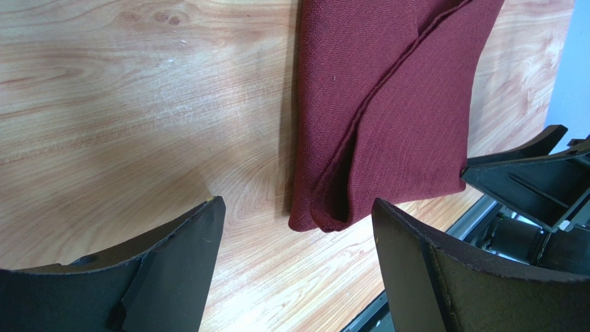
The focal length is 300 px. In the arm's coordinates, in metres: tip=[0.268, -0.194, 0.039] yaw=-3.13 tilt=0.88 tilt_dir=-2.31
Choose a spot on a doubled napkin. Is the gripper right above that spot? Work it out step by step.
Doubled napkin: at (388, 117)
Where the gripper would land: (260, 188)
Offset right in the picture ~ 0.105 m
Offset up in the picture ~ 0.036 m
Picture right, in the arm's axes = (cos(yaw), sin(yaw)) = (cos(-3.13), sin(-3.13)) = (-1.000, -0.012)
Picture up, in the arm's axes = (-sin(yaw), cos(yaw)) = (0.012, -1.000)
Move = offset right * picture right + offset up * picture up = 0.105 * (-1.000, -0.012) + 0.036 * (0.012, -1.000) = (-0.105, -0.037) m
Target = tip + move = (0.268, -0.194) + (-0.105, -0.037) = (0.163, -0.231) m
Distance to move = sqrt((-0.105)**2 + (-0.037)**2) = 0.111 m
Lined up (within 0.02 m)? 0.111 >= 0.02, so no
